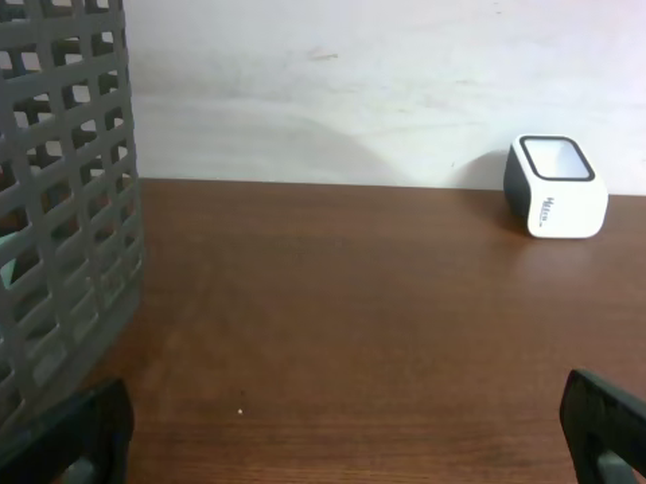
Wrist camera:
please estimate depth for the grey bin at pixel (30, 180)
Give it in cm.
21.4 centimetres

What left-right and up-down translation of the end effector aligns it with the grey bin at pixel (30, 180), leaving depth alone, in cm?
left: 15.8 centimetres; up: 0.5 centimetres

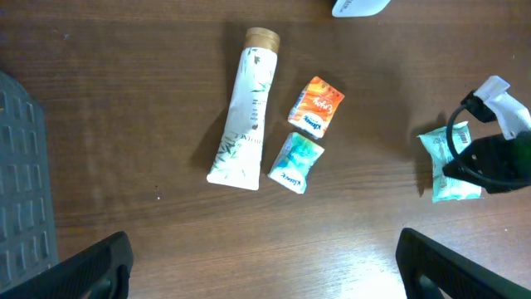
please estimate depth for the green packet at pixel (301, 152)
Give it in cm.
36.6 centimetres

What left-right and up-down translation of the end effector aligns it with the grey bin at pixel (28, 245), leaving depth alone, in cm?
left: 23.4 centimetres; down: 12.8 centimetres

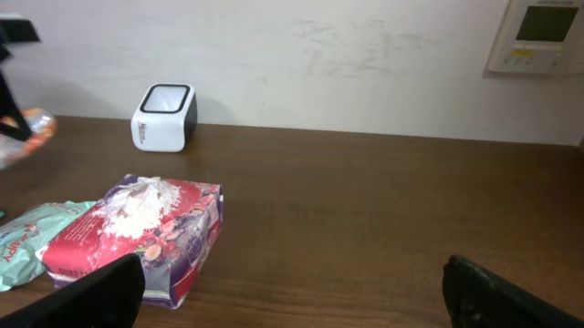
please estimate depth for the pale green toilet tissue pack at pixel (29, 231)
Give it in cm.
29.0 centimetres

